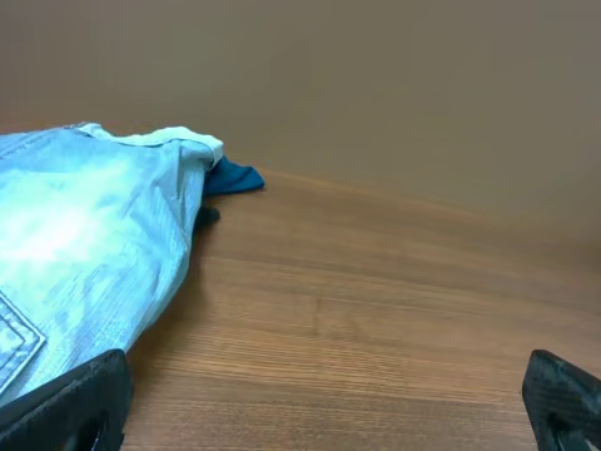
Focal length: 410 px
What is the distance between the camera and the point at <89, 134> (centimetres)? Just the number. 46.7
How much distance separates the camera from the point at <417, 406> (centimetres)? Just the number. 30.5
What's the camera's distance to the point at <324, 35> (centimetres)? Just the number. 53.0
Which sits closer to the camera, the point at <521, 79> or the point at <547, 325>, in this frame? point at <547, 325>
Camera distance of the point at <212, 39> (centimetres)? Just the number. 53.3
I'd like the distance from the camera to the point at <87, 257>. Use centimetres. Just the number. 28.9
